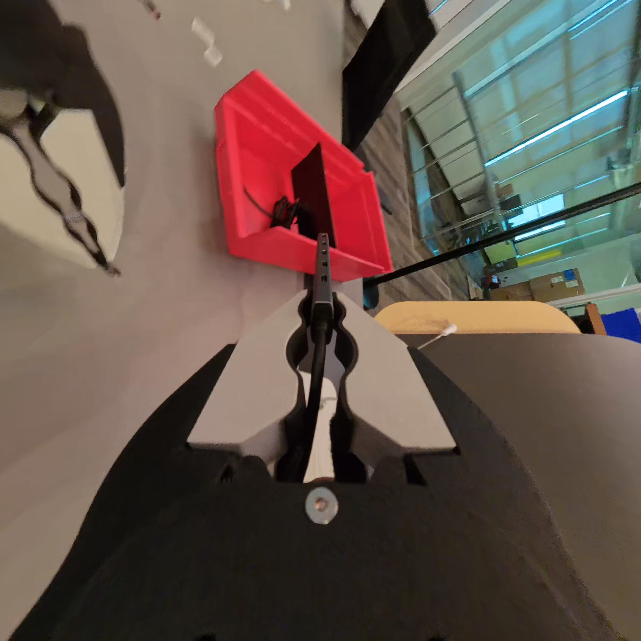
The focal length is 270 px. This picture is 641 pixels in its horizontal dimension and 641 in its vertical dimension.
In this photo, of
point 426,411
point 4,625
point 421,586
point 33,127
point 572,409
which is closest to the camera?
point 421,586

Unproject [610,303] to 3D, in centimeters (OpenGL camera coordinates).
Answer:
(364.4, 20.8, -338.4)

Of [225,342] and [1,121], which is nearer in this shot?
[1,121]

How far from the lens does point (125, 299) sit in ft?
0.843

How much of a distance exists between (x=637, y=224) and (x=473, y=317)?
19.750 ft

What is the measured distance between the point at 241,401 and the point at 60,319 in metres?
0.240

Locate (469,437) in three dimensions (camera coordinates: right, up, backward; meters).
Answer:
(0.036, -0.029, -0.066)

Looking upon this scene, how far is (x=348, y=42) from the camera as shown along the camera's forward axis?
308.1 cm

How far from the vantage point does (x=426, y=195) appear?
13.359ft

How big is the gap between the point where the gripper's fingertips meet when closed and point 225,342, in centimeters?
21.4

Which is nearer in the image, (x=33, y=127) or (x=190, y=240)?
(x=33, y=127)

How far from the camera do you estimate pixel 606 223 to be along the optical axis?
170.31 inches

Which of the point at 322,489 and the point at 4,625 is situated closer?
the point at 322,489

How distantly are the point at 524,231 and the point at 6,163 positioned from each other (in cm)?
179.4

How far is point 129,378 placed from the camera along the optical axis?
0.807ft

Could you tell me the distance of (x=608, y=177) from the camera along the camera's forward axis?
14.491ft

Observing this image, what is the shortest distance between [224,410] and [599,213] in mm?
6494

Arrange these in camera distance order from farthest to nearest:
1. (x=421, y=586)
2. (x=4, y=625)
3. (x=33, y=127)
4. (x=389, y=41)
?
(x=389, y=41) → (x=4, y=625) → (x=33, y=127) → (x=421, y=586)

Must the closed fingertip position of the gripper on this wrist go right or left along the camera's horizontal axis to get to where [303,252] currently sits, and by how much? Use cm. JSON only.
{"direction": "left", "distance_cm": 2.3}

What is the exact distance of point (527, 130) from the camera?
4.573 meters

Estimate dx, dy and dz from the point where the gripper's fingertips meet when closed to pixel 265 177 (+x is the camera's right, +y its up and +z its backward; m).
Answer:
(-0.090, 0.221, -0.291)

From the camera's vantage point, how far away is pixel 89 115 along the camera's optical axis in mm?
143

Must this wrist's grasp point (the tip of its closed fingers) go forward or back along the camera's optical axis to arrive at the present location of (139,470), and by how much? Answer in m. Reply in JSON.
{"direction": "back", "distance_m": 0.094}

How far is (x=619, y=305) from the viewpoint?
334.9 centimetres

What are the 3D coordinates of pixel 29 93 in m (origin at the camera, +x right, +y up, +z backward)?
(-0.136, 0.106, -0.126)

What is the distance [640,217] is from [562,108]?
2.078m

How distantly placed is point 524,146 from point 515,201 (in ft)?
2.993
